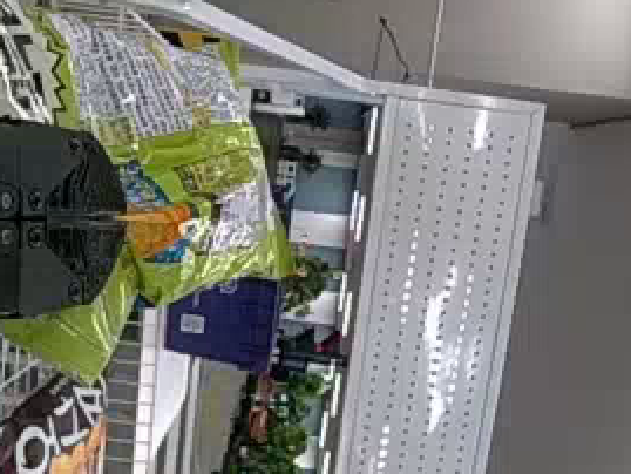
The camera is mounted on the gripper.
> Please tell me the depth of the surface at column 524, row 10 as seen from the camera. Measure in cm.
218.3cm
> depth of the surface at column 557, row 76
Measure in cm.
221.4cm
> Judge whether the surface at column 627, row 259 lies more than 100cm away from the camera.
yes
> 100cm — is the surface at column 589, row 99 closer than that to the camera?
no
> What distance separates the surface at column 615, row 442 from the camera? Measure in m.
2.372m
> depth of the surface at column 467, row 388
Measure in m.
0.678m
